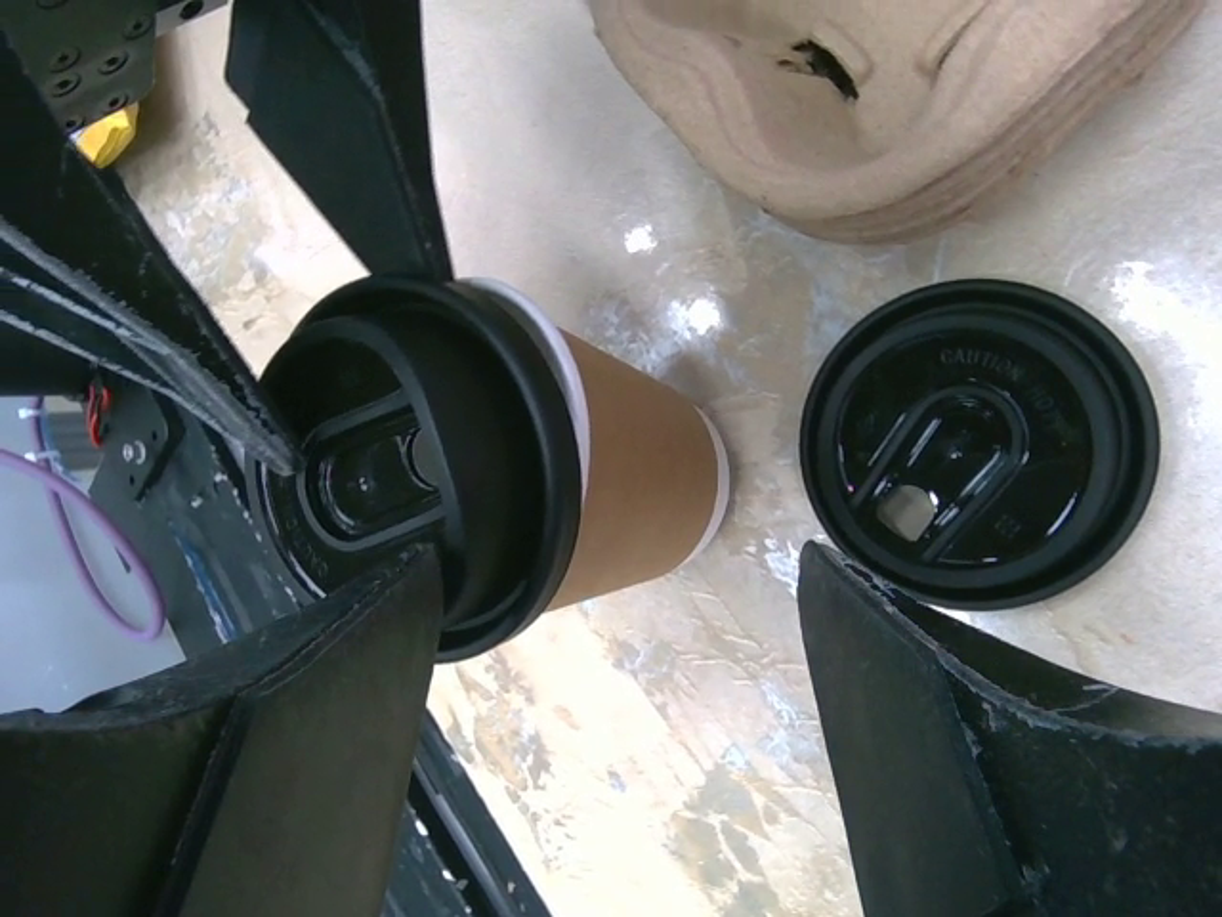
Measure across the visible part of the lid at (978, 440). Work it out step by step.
Physical size ~ 8.6 cm
Endpoints: (832, 353), (1129, 531)
Size in the image = sqrt((1129 - 832)**2 + (531 - 353)**2) = 346 px
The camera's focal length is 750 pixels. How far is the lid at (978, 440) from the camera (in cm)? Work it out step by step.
Distance from the camera = focal length * physical size / size in the image = 750 * 8.6 / 346 = 18.6 cm
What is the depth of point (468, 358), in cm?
14.5
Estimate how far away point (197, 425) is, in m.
0.412
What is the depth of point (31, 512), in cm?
53.8
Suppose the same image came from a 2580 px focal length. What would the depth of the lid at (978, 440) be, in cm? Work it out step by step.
Distance from the camera = focal length * physical size / size in the image = 2580 * 8.6 / 346 = 64.1 cm
